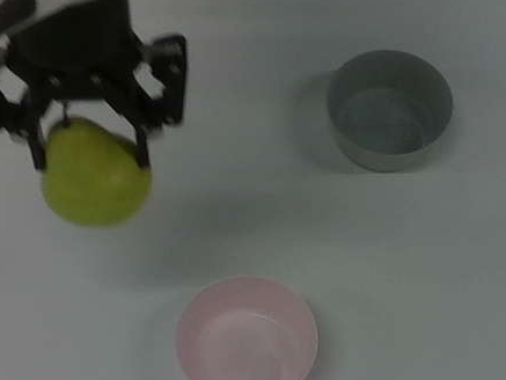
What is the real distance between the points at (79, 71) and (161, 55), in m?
0.052
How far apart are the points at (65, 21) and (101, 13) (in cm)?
2.1
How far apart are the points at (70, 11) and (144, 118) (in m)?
0.121
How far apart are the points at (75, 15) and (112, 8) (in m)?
0.026
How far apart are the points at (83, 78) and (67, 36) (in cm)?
6.3
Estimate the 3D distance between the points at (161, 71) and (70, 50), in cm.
7.5
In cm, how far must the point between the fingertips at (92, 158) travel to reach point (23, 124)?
6.5
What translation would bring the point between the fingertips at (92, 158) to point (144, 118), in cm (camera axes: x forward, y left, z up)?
-4.6, -4.4, 2.0
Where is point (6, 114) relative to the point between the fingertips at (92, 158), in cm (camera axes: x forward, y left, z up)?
-5.1, 4.7, 2.2
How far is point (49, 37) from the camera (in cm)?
59.1
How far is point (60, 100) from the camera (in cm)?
66.8
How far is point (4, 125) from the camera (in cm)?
68.9
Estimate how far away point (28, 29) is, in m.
0.589
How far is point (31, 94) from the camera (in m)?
0.674
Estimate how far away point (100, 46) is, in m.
0.607
